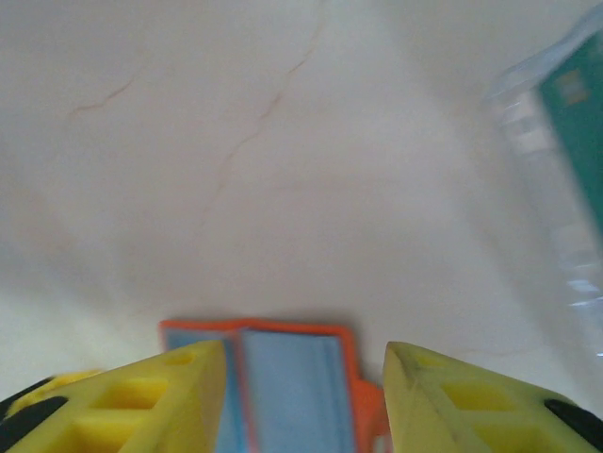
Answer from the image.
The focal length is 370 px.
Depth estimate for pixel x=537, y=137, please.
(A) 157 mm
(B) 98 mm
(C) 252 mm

(A) 157 mm

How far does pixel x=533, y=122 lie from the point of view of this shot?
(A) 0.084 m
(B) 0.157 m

(B) 0.157 m

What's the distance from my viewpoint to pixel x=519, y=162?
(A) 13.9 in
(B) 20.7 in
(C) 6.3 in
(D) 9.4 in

(C) 6.3 in

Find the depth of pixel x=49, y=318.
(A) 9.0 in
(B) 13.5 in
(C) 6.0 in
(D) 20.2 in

(B) 13.5 in

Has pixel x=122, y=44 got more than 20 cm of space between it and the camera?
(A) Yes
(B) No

(A) Yes

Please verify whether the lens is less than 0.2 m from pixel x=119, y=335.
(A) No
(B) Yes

(A) No

